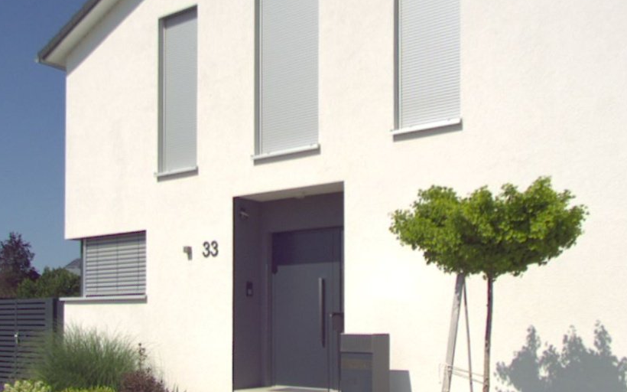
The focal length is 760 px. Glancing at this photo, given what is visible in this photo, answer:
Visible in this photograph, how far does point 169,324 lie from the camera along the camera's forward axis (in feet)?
34.6

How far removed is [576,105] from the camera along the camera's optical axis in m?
7.81

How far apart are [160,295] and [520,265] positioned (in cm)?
589

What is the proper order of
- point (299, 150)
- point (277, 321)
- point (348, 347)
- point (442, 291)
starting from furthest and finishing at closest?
point (277, 321) → point (299, 150) → point (348, 347) → point (442, 291)

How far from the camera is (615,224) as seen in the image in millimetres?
7395

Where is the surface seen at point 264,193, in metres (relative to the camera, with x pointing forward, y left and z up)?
(10.11, 0.65, 0.03)

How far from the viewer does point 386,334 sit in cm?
859

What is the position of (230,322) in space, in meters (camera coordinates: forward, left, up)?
(9.91, 1.10, -1.61)

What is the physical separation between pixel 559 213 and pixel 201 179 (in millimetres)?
5737

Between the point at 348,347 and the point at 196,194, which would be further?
the point at 196,194

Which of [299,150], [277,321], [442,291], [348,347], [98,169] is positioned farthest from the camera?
[98,169]

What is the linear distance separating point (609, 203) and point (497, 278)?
1.66 m

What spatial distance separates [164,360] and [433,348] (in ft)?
13.5

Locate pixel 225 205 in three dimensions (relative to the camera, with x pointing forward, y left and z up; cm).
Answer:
(1017, 117, -12)

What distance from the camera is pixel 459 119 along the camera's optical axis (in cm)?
851

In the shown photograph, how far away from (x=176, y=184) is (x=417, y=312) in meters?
4.12

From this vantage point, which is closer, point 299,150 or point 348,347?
point 348,347

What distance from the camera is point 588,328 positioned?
744 cm

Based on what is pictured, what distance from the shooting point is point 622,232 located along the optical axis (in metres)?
7.38

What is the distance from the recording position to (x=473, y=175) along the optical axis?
8.29m

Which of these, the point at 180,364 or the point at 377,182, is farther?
the point at 180,364

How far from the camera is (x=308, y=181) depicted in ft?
31.1

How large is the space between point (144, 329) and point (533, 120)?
6.02 meters
